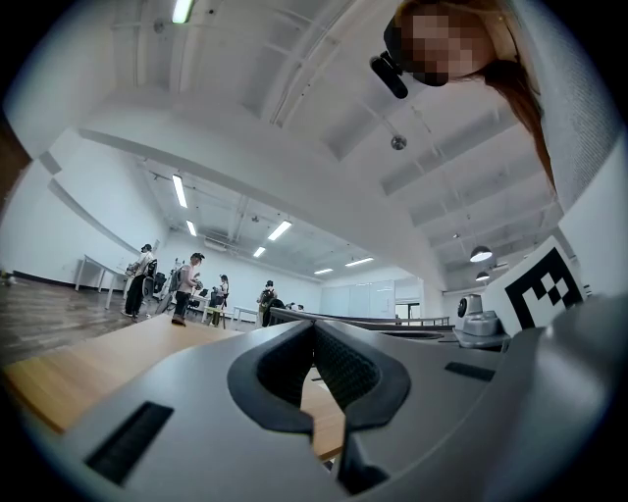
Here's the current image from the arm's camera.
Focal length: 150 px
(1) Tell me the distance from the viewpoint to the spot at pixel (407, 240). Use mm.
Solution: Around 3440 millimetres.
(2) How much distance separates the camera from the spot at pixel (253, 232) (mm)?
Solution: It's about 5331 millimetres away.
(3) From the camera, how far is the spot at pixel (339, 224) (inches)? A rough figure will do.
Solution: I'd say 85 inches.
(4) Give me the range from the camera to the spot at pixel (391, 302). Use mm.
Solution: 5036 millimetres.
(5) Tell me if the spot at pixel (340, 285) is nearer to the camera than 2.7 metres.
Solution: nope
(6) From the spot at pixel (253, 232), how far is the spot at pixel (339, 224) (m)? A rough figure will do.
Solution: About 4.13 metres apart.
